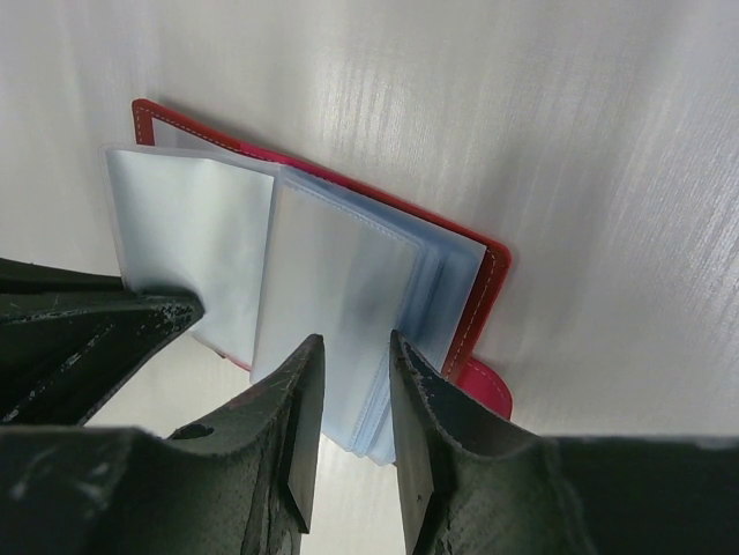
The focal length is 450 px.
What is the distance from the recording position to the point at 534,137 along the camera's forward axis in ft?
0.390

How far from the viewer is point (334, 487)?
0.215 m

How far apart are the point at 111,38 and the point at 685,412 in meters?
0.245

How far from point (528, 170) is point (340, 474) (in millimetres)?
159

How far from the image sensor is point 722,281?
0.357 feet

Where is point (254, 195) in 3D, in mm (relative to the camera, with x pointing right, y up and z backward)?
(-42, 31, -164)

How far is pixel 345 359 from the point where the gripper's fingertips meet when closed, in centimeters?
1.8

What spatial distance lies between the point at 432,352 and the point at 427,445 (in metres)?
0.079

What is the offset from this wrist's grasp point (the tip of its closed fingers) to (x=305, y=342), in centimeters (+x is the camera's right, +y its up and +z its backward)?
(-1.5, 0.2, 1.8)

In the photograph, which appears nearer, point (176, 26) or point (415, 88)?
point (415, 88)

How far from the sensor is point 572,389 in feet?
0.452

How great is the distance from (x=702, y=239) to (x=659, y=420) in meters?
0.053

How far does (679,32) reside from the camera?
0.319ft

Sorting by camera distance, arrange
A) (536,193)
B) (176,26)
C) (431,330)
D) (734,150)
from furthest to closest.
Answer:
(176,26)
(431,330)
(536,193)
(734,150)

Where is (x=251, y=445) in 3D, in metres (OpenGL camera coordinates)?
(-0.017, -0.023, -0.064)

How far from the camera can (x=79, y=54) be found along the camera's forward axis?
0.199 meters

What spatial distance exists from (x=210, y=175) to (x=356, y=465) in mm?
137

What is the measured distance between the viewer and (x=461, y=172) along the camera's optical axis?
0.433 feet

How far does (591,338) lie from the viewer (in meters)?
0.129

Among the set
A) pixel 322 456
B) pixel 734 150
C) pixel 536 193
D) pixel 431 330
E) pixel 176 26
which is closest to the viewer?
pixel 734 150

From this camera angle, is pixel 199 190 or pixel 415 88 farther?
pixel 199 190

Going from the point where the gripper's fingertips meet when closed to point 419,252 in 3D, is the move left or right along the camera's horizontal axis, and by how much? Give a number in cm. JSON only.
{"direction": "right", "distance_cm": 1.9}

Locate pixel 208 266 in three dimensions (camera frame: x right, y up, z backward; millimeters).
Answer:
(-67, 6, -188)

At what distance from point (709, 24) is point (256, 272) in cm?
15.3

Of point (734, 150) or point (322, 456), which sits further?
point (322, 456)

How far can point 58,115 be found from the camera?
223 millimetres

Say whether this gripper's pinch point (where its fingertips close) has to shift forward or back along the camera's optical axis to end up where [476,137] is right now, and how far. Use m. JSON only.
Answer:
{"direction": "back", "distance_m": 0.023}
